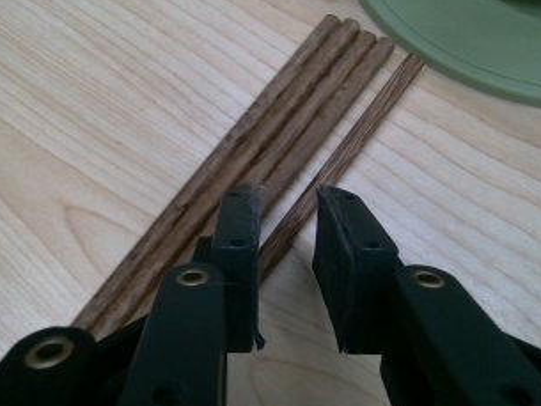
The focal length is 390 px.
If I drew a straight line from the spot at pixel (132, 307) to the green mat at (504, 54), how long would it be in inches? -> 6.1
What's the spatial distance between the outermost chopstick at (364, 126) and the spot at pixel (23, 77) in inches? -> 5.0
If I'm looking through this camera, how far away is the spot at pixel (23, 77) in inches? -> 5.6
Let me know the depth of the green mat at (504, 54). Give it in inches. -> 5.7
